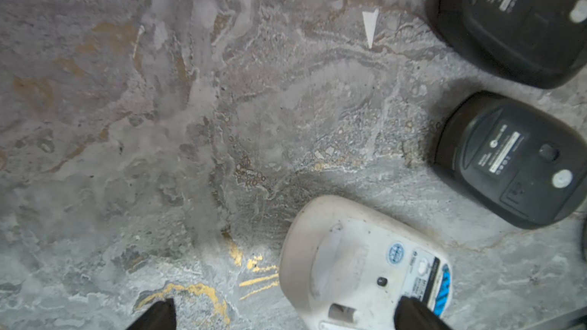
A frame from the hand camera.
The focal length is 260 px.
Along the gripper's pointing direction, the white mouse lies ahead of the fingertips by 0.026 meters.
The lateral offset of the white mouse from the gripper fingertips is 0.033 meters right.
